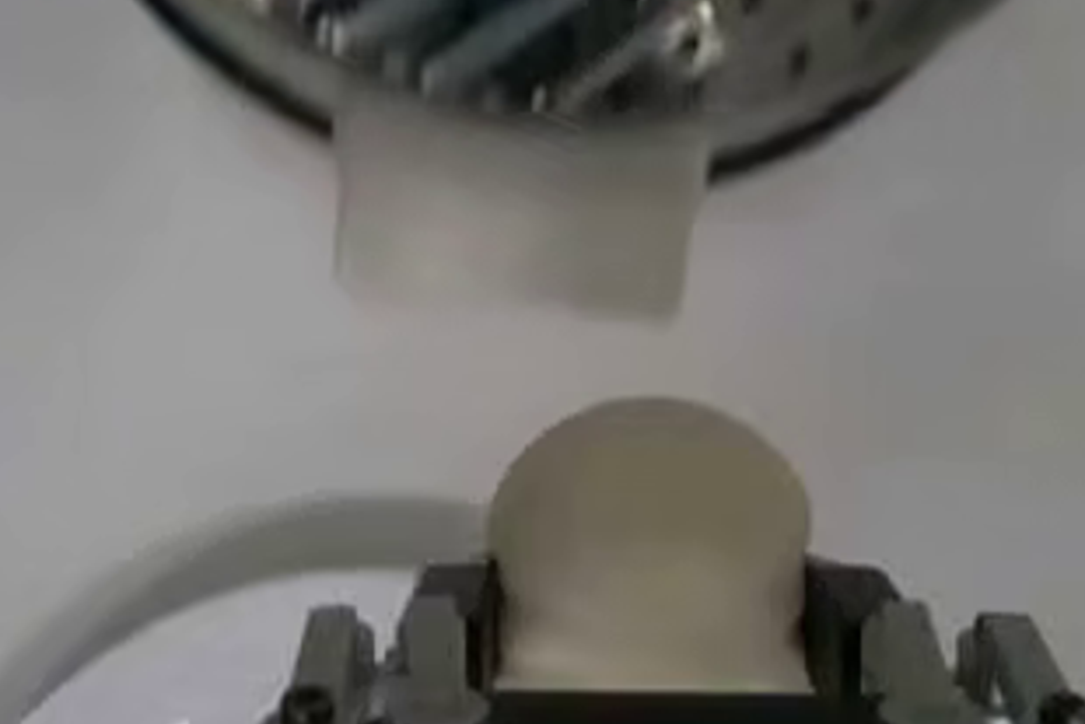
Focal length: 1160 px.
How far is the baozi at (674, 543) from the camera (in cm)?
23.0
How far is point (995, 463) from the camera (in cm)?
46.5
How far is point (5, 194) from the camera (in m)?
0.436
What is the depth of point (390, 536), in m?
0.439
